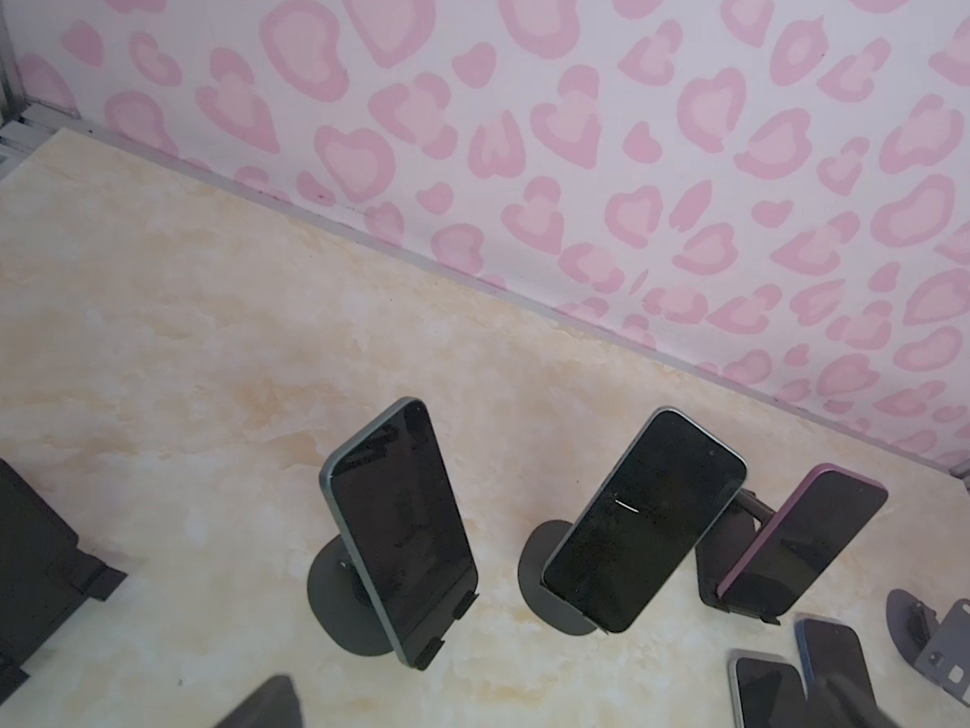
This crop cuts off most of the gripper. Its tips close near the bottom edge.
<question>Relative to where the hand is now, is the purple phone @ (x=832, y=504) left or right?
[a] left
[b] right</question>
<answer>[b] right</answer>
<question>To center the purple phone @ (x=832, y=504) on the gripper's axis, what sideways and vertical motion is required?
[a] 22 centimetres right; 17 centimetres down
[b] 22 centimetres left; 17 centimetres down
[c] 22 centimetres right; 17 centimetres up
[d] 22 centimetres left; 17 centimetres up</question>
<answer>[a] 22 centimetres right; 17 centimetres down</answer>
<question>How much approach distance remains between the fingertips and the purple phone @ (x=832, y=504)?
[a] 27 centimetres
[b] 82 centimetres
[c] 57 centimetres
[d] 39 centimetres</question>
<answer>[a] 27 centimetres</answer>
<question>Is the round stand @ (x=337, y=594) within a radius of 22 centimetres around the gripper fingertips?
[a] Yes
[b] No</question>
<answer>[b] No</answer>
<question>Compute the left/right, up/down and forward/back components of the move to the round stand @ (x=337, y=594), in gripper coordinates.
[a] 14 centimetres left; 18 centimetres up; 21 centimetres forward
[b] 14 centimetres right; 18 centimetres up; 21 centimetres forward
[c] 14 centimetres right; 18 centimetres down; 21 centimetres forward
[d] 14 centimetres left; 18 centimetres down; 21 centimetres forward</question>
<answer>[d] 14 centimetres left; 18 centimetres down; 21 centimetres forward</answer>
